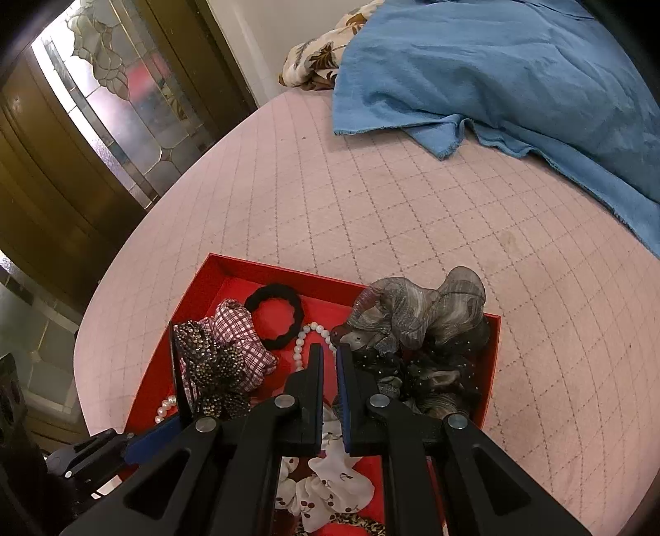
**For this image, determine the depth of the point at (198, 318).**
Close to 20.9 cm.

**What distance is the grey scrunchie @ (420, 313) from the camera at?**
Maybe 11.7 cm.

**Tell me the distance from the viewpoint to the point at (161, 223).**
Maybe 34.7 cm.

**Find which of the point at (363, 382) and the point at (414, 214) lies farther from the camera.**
That's the point at (414, 214).

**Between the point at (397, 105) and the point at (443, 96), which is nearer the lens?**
Should be the point at (443, 96).

